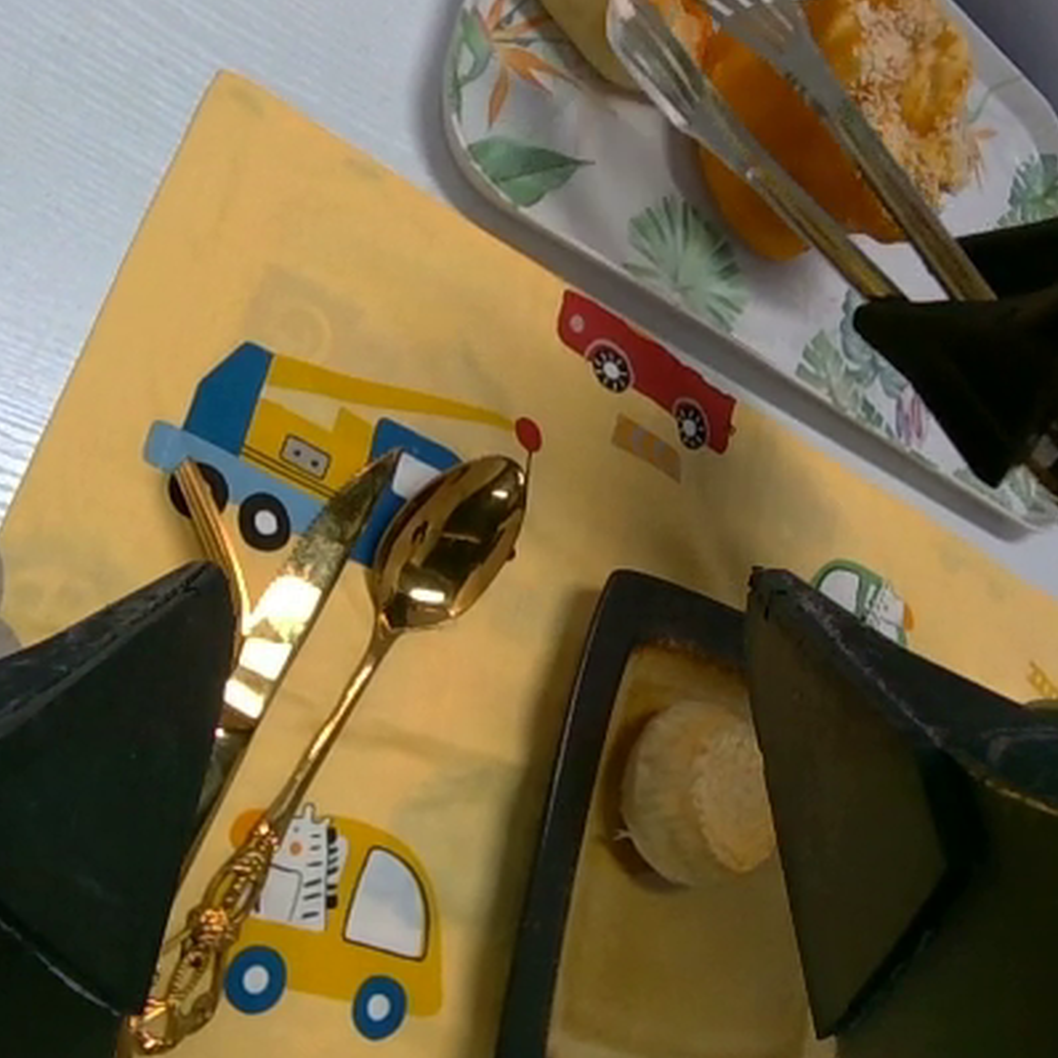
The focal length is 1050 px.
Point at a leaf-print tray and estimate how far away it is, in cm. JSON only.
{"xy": [562, 150], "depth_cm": 43.2}
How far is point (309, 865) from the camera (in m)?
0.32
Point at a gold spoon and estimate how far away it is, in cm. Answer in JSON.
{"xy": [450, 540], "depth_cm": 34.2}
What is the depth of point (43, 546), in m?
0.29
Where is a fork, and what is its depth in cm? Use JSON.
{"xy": [657, 62], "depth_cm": 36.8}
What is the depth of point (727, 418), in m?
0.47
